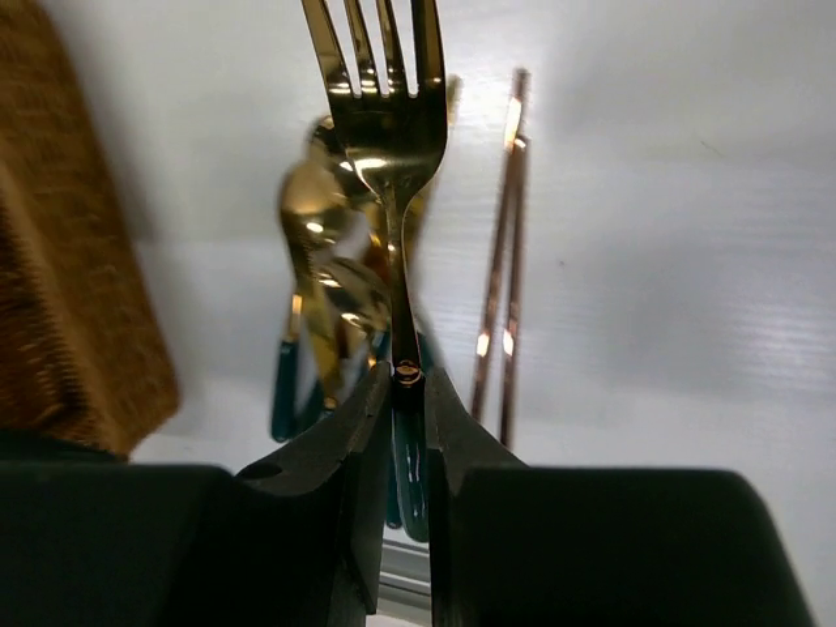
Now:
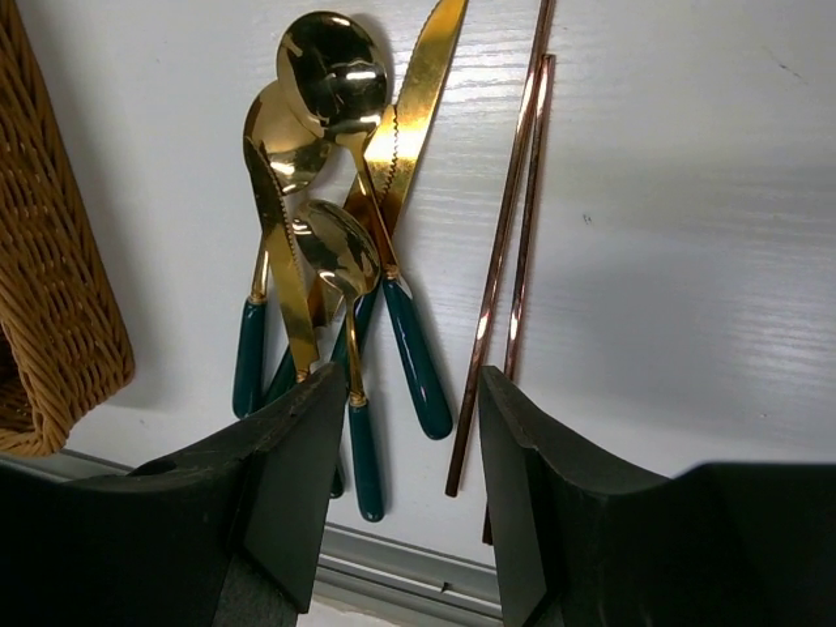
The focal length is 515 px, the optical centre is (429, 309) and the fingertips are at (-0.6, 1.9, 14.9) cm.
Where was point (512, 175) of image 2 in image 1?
[498, 230]
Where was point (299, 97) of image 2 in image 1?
[325, 175]
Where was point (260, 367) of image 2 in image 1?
[293, 395]
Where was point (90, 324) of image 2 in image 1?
[145, 363]
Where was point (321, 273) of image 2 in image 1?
[345, 315]
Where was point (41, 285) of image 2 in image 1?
[108, 330]
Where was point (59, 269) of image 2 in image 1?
[121, 318]
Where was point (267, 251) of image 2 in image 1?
[298, 296]
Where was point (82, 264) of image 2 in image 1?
[138, 311]
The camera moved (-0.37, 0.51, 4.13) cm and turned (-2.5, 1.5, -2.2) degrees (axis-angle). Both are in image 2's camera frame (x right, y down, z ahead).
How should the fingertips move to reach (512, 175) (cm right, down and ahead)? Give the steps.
Same point in image 1: (498, 230)
Lens distortion: small
With the camera's turn undone = (498, 230) rotated by (2.5, -1.5, 2.2) degrees = (488, 210)
Disparity in y = 210 - 175 = 35 px
Pixels from centre = 210 - 309 = -99 px
Depth = (focal length * move down - pixels from centre * move ahead) / disparity = (515 * 0.51 - (-99) * 4.13) / 35 = (262.65 - (-408.87)) / 35 = 671.52 / 35 = 19.2 cm
Right of the camera = (x - centre x) * depth / focal length = (512 - 429) * 19.2 / 515 = 3.1 cm
Down from the camera = (y - centre y) * depth / focal length = (175 - 309) * 19.2 / 515 = -5.0 cm
From the fingertips = (right, down, depth) - fingertips = (3.1, -5.0, 19.2) - (-0.6, 1.9, 14.9) = (3.7, -6.9, 4.3) cm
Would closing now pinch that exact spot? no
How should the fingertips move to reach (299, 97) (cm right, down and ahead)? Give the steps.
Same point in image 1: (325, 175)
Lens distortion: small
With the camera's turn undone = (325, 175) rotated by (2.5, -1.5, 2.2) degrees = (315, 146)
Disparity in y = 146 - 97 = 49 px
Pixels from centre = 146 - 309 = -163 px
Depth = (focal length * move down - pixels from centre * move ahead) / disparity = (515 * 0.51 - (-163) * 4.13) / 49 = (262.65 - (-673.19)) / 49 = 935.84 / 49 = 19.1 cm
Right of the camera ~ -4.9 cm
Down from the camera ~ -8.0 cm
From the fingertips = (right, down, depth) - fingertips = (-4.9, -8.0, 19.1) - (-0.6, 1.9, 14.9) = (-4.3, -9.9, 4.2) cm
Would closing now pinch that exact spot? no
